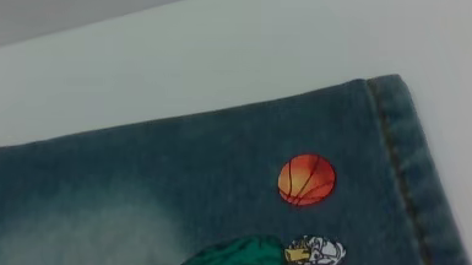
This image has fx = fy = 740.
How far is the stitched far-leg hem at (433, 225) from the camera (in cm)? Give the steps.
True size ≈ 1.6 cm
Edges: (413, 232), (454, 219)
Size in the image = √((454 − 413)² + (232 − 219)²) = 43 px
Depth = focal length × true size / size in the image = 740 × 1.6 / 43 = 27.5 cm
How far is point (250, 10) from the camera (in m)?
0.437
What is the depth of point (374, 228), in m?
0.292
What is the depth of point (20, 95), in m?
0.467
